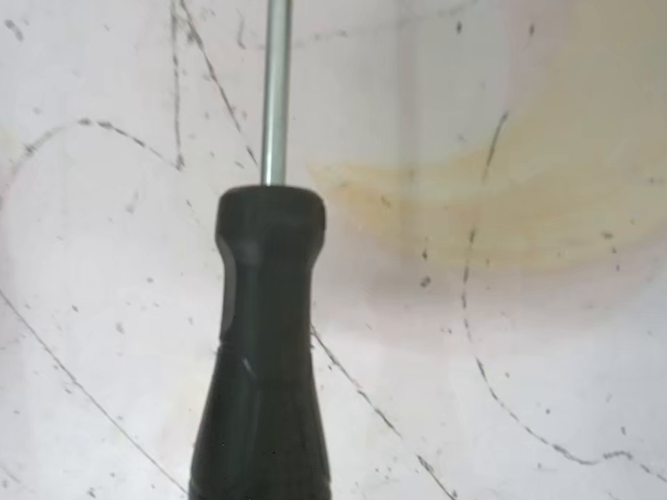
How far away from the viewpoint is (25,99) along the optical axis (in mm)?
149

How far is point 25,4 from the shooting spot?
0.15 meters

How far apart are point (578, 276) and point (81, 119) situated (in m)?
0.16

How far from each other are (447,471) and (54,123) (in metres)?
0.16

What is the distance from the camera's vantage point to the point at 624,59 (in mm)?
160

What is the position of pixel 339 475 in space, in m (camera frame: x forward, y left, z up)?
(0.164, -0.001, -0.069)

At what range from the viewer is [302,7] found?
15.3cm

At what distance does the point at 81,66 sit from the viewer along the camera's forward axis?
0.490ft

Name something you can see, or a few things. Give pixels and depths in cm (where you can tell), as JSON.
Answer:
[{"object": "screwdriver", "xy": [262, 388]}, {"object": "mat", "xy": [550, 372], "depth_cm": 16.6}]

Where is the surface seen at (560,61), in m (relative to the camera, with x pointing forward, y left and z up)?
(0.159, -0.062, 0.050)

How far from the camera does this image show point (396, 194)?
159mm

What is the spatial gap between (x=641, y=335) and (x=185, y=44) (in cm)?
16.0

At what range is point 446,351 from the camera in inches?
6.42

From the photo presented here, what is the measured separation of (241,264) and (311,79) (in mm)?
88

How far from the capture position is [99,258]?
0.15 meters
